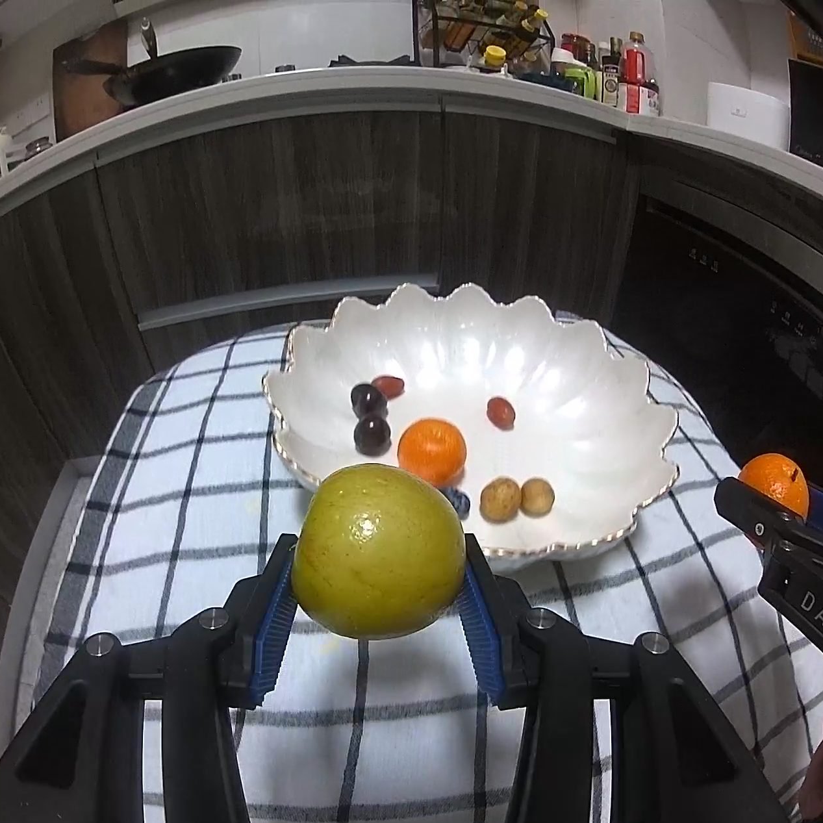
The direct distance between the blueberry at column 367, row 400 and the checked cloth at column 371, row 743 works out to 231 millimetres.
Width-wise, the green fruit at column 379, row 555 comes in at 41 millimetres.
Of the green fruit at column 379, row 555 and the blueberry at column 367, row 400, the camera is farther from the blueberry.
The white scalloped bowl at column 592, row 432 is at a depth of 283 millimetres.
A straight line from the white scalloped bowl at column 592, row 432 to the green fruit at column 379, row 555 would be 264 millimetres long.
